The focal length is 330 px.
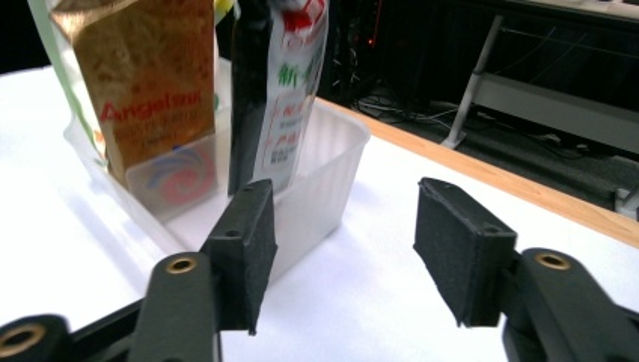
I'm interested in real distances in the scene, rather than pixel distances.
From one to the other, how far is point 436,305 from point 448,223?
172mm

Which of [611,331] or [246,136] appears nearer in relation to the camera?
[611,331]

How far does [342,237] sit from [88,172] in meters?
0.24

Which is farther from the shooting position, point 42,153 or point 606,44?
point 606,44

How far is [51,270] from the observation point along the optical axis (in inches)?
9.05

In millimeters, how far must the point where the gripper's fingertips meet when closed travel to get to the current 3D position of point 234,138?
57

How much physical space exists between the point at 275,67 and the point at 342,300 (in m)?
0.17

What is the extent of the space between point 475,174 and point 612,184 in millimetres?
1589

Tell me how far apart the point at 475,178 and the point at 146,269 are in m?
0.32

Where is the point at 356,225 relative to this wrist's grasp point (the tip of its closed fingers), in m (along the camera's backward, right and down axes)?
(-0.172, 0.024, 0.029)

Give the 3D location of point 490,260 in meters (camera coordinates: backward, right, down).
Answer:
(-0.072, 0.038, 0.017)

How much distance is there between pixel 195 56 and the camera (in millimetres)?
211

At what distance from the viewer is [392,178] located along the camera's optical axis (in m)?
0.34

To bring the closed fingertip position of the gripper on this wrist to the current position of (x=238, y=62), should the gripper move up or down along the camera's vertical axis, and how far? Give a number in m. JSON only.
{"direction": "up", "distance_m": 0.051}

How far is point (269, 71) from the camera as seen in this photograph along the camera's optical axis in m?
0.12

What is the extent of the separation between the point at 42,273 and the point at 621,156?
7.439 ft

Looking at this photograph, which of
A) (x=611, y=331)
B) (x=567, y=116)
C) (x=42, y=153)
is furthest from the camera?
(x=567, y=116)

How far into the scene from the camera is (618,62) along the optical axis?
1.43m

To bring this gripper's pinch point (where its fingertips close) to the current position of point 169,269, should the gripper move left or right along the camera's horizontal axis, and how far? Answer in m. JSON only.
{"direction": "left", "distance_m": 0.039}

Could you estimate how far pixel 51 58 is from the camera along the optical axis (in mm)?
252

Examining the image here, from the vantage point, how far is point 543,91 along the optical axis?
1.39m

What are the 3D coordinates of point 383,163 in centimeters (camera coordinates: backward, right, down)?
(-36.2, 7.2, -2.0)

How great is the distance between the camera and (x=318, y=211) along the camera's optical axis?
0.22 m

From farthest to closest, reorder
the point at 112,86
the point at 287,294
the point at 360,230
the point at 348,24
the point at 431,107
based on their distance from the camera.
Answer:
the point at 431,107
the point at 348,24
the point at 360,230
the point at 287,294
the point at 112,86

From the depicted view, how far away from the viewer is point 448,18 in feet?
5.62

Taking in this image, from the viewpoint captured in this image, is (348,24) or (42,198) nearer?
(42,198)

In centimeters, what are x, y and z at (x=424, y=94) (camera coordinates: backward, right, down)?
(-189.7, 61.8, -51.0)
